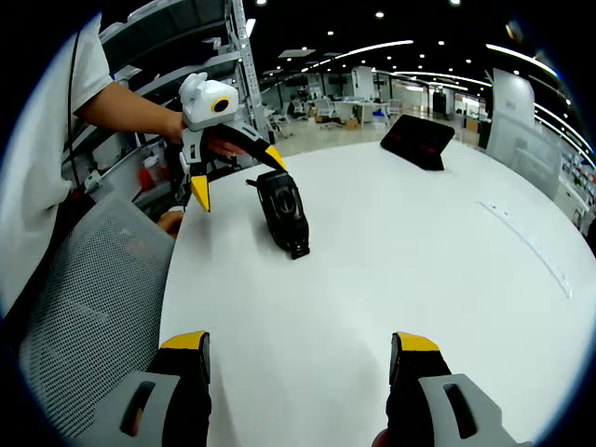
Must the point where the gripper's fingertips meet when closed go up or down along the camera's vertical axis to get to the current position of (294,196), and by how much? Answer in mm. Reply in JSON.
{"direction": "up", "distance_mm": 110}

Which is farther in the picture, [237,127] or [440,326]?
[237,127]

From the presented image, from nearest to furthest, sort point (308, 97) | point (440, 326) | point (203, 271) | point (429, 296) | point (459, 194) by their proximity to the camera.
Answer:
1. point (440, 326)
2. point (429, 296)
3. point (203, 271)
4. point (459, 194)
5. point (308, 97)

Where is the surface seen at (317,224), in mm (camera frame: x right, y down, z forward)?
(23, -18, 283)

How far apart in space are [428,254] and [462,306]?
8.0cm

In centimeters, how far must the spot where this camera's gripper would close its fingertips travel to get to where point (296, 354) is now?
4.8

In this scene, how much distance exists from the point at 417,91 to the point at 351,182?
20.489 feet

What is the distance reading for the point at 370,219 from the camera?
0.899 ft

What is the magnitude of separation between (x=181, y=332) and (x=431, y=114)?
6569 millimetres

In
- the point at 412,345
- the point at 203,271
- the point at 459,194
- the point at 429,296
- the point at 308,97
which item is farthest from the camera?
the point at 308,97

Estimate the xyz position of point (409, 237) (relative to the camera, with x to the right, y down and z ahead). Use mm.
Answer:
(143, 1, 233)

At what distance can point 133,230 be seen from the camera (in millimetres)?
239

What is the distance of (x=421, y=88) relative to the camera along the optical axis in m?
3.664

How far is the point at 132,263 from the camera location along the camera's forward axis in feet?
0.707

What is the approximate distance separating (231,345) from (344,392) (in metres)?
0.112

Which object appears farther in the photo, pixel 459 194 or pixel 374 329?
pixel 459 194

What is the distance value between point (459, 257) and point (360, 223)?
0.491ft

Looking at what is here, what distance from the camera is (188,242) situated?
11.99 inches

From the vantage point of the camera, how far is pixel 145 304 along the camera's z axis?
0.204 metres

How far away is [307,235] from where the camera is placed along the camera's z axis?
0.787 feet

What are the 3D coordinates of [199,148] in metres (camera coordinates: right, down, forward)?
(-0.142, -0.124, 0.231)

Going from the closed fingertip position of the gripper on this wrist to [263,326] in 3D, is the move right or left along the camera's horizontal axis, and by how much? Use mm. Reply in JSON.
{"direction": "left", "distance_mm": 41}

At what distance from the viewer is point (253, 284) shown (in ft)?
0.715

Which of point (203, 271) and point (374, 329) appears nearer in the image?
point (374, 329)

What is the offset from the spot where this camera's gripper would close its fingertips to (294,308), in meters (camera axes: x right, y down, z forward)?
(-0.010, 0.009, 0.062)

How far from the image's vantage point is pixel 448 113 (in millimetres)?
3638

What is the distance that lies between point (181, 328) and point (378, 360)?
20.8cm
